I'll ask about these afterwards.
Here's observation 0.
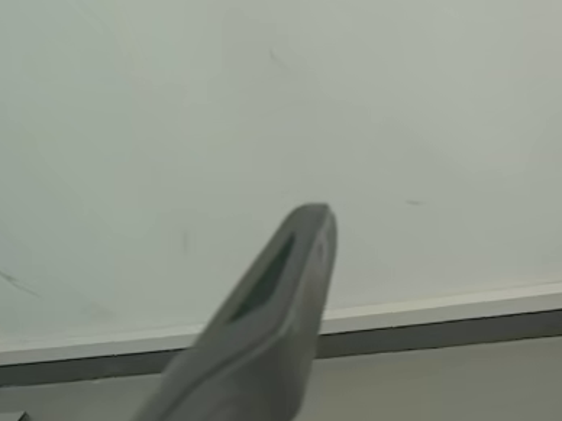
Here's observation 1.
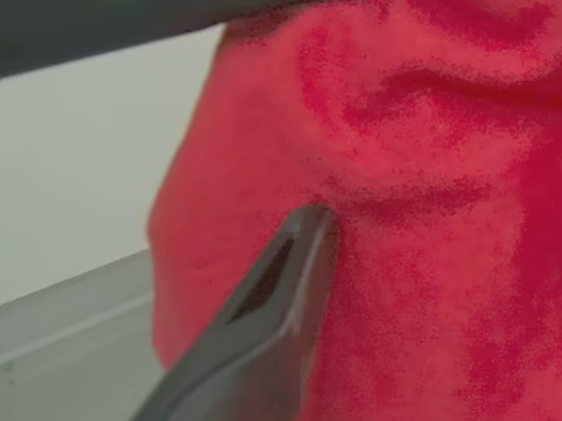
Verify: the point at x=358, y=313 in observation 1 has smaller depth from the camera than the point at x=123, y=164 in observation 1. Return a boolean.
True
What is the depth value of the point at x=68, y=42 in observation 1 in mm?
108
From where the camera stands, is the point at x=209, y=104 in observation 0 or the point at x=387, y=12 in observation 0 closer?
point at x=387, y=12 in observation 0
